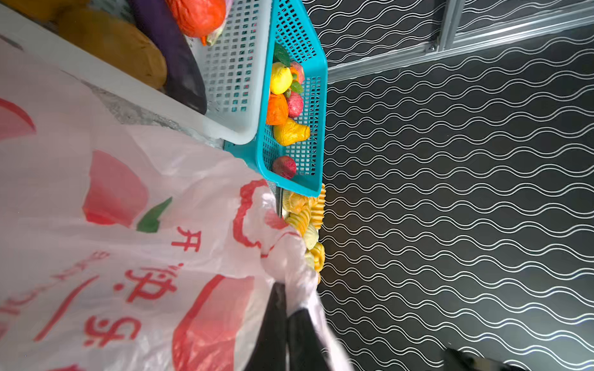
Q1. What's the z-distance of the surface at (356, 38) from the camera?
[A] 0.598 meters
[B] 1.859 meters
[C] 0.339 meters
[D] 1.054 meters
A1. A

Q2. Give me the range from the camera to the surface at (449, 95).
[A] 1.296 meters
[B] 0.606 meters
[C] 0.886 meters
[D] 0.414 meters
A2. B

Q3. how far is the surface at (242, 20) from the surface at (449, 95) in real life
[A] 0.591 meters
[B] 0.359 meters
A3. A

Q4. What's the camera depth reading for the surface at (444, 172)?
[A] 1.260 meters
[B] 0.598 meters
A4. B

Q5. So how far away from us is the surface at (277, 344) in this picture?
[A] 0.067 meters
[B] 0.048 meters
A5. A

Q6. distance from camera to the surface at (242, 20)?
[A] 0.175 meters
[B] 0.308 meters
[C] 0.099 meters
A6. B

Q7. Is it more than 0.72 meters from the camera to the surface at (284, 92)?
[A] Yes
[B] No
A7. B

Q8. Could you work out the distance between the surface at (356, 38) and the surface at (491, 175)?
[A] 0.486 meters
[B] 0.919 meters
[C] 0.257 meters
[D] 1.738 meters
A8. A

